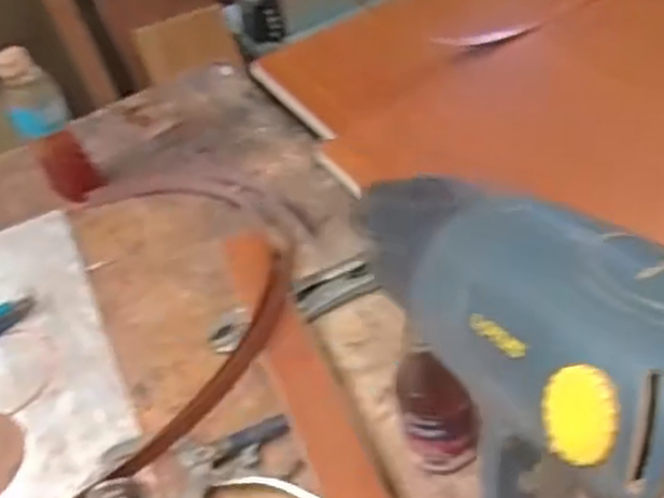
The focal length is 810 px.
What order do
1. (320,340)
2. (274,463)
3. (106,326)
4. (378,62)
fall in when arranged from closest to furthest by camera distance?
(274,463) < (320,340) < (106,326) < (378,62)

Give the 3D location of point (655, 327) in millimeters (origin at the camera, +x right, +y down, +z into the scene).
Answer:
(83, 20, 199)

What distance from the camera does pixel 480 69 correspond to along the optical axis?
912 millimetres

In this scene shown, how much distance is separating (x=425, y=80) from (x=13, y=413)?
1.796ft

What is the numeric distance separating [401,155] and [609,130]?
8.86 inches

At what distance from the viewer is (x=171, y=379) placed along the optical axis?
2.595 feet

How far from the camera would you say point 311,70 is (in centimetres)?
100.5

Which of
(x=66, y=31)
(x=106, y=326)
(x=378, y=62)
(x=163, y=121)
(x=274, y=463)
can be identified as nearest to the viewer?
(x=274, y=463)

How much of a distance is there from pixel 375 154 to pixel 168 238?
25.1cm

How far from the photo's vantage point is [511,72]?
89.1 cm

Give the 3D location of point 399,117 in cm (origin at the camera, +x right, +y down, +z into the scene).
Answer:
(7.7, -14.8, 91.0)

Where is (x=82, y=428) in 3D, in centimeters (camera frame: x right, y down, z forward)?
(-22.4, 16.4, 77.5)

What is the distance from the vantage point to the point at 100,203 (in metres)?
0.990

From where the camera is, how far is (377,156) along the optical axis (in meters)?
0.888

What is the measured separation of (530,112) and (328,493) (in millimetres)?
456

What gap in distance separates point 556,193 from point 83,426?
51.0 cm

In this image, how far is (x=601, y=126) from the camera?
0.836 metres

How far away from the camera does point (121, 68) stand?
196.3 cm

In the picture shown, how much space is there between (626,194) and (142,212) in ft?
1.799

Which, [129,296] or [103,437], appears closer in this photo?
[103,437]

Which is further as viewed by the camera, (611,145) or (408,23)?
(408,23)

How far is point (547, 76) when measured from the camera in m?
0.875
